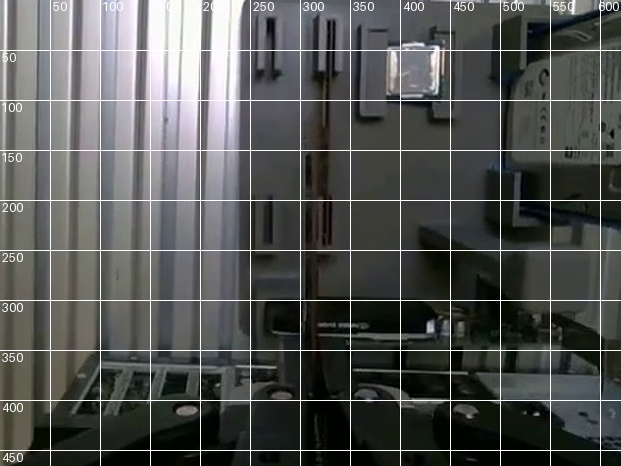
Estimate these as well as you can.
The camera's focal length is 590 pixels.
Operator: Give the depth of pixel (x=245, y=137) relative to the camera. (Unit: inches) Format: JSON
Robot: {"estimate_in": 14.0}
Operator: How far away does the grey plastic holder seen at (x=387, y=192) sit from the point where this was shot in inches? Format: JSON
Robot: {"estimate_in": 14.7}
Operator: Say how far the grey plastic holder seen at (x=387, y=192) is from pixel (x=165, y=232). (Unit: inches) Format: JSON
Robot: {"estimate_in": 5.6}
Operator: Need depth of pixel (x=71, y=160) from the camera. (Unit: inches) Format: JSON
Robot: {"estimate_in": 13.9}
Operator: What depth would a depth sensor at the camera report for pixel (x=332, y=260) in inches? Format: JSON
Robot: {"estimate_in": 14.7}
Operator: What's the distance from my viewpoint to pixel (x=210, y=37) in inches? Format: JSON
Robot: {"estimate_in": 13.9}
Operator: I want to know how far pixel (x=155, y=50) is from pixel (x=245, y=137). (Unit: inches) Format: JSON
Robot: {"estimate_in": 3.1}
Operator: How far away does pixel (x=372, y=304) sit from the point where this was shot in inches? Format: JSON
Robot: {"estimate_in": 13.4}
